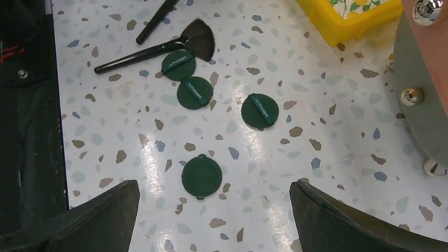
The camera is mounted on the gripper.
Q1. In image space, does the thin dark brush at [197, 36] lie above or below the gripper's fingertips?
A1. In the frame, the thin dark brush at [197, 36] is above the gripper's fingertips.

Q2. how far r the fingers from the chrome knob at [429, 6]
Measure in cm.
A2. 19 cm from the fingertips.

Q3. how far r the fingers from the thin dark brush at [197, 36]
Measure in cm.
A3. 35 cm from the fingertips.

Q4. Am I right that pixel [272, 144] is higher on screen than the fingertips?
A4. Yes.

